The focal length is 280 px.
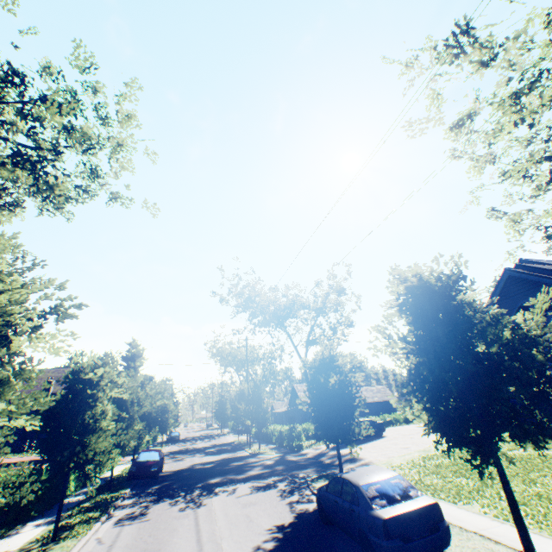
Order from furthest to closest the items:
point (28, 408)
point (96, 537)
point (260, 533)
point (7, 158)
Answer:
point (96, 537), point (260, 533), point (7, 158), point (28, 408)

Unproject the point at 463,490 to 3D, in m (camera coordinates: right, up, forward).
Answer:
(7.44, -8.50, 10.95)

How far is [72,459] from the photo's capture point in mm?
10422

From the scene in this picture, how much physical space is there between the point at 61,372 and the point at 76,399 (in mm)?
44435

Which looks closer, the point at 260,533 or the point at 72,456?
the point at 260,533

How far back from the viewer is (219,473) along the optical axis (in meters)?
18.8

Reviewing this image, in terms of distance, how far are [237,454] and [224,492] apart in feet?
45.2

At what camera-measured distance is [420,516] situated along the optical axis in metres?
6.50

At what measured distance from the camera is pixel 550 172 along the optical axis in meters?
9.72

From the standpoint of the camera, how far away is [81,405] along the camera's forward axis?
35.2 feet

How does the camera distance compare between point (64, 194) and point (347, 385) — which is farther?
point (347, 385)

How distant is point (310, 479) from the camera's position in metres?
14.6

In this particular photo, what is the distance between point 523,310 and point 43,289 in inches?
898

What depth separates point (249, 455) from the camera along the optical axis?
24.9m

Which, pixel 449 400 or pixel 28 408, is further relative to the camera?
pixel 449 400

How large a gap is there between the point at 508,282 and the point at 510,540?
13.9m

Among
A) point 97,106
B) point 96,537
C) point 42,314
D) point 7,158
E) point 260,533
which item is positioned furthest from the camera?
point 97,106

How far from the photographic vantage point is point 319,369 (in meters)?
14.2

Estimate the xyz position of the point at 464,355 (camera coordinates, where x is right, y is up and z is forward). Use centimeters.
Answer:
(444, -188, 650)

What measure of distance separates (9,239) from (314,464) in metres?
20.2

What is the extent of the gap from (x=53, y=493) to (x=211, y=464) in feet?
37.3

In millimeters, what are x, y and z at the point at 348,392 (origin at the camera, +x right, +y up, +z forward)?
(3278, -5257, 12414)

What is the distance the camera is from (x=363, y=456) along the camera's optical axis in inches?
733
